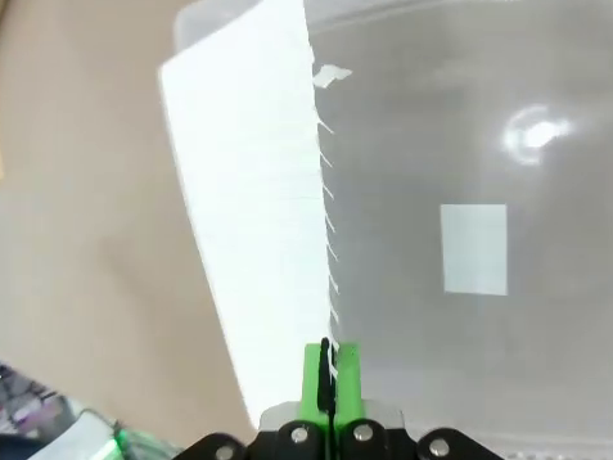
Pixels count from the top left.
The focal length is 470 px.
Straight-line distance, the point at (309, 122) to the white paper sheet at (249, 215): 53 millimeters.
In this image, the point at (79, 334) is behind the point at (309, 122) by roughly 356 millimeters.
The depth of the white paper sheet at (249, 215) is 198 millimeters.
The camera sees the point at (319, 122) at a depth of 265 millimeters.
